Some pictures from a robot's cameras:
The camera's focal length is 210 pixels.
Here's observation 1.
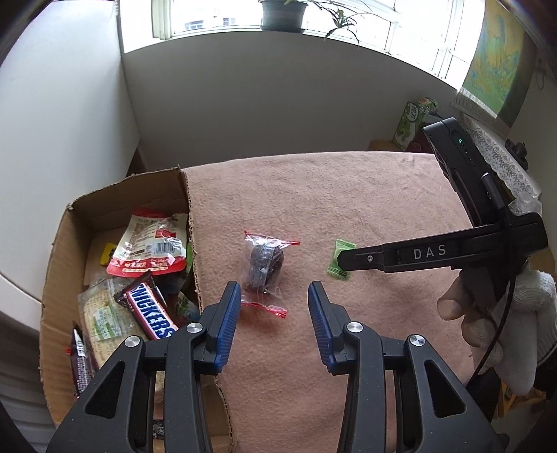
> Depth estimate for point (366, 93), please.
Approx. 66.5 centimeters
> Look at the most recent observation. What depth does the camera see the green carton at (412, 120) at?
Approx. 73.5 centimeters
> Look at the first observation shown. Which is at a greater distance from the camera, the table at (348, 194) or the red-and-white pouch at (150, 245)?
The table
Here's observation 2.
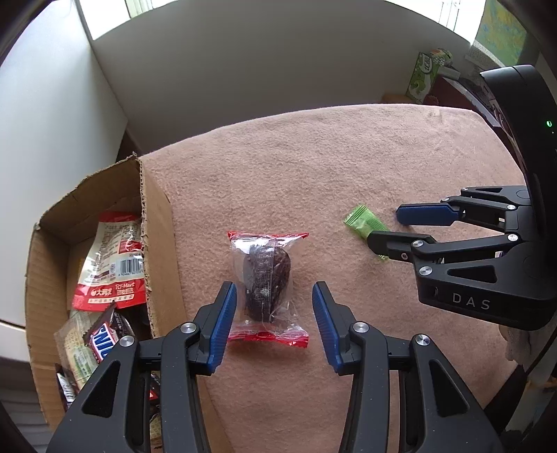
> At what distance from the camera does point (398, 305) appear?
Approx. 13.7 centimeters
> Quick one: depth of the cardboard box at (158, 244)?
Approx. 12.2 centimeters
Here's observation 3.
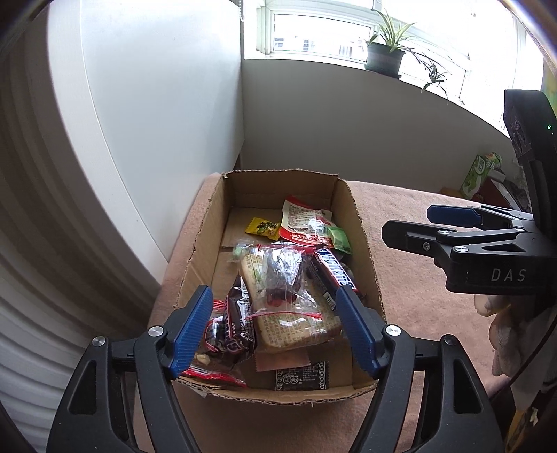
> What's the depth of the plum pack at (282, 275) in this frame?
Approx. 16.0 centimeters
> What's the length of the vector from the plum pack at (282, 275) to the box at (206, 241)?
Approx. 10.6 centimeters
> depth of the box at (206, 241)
Approx. 22.4 centimeters
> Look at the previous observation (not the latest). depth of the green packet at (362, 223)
Approx. 16.5 centimeters
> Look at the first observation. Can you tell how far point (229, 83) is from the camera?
Approx. 54.2 centimeters
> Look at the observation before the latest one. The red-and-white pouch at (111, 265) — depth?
Approx. 12.5 centimeters
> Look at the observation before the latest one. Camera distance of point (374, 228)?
Approx. 16.2 centimeters
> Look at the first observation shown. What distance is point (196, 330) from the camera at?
Approx. 7.5 centimeters
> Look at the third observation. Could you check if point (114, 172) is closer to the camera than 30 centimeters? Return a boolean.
True
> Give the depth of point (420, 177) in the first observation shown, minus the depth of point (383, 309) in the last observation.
18.1 centimeters
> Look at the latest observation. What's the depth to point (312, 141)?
Approx. 74.8 centimeters
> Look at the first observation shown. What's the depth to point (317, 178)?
Approx. 29.7 centimeters
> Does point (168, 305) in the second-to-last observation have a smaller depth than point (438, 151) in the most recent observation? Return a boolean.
True
